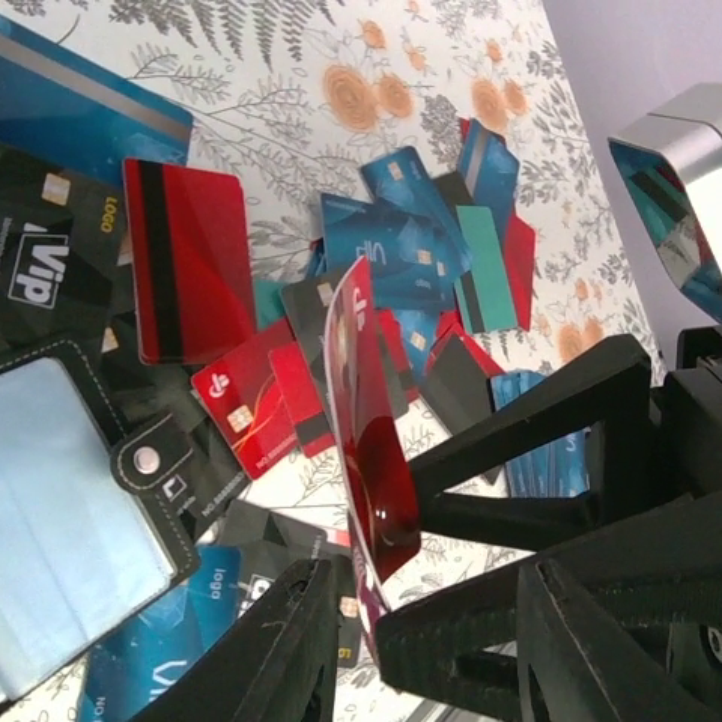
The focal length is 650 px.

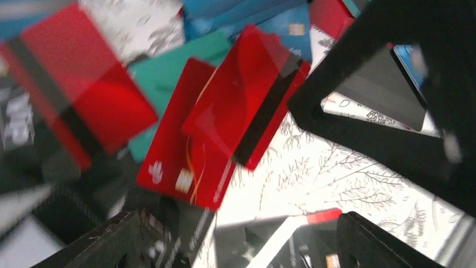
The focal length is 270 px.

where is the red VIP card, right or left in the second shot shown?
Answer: left
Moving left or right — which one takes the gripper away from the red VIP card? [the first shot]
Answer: right
